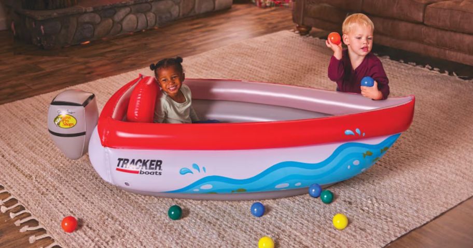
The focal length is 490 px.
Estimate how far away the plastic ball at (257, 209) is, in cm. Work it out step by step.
Edge pixels: (257, 202), (257, 217)
Actual span ≈ 5.6 cm
Apparent span = 217 - 202 = 15 px
Depth = focal length * actual span / apparent span = 490 * 5.6 / 15 = 182.9 cm
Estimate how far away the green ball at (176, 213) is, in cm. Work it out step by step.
Edge pixels: (175, 204), (175, 220)
Actual span ≈ 5.7 cm
Apparent span = 220 - 204 = 16 px
Depth = focal length * actual span / apparent span = 490 * 5.7 / 16 = 174.6 cm
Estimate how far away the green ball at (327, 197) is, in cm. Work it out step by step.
Edge pixels: (327, 189), (327, 204)
Actual span ≈ 5.4 cm
Apparent span = 204 - 189 = 15 px
Depth = focal length * actual span / apparent span = 490 * 5.4 / 15 = 176.4 cm
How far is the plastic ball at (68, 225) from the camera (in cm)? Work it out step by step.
Edge pixels: (60, 224), (78, 224)
Actual span ≈ 6.3 cm
Apparent span = 78 - 60 = 18 px
Depth = focal length * actual span / apparent span = 490 * 6.3 / 18 = 171.5 cm
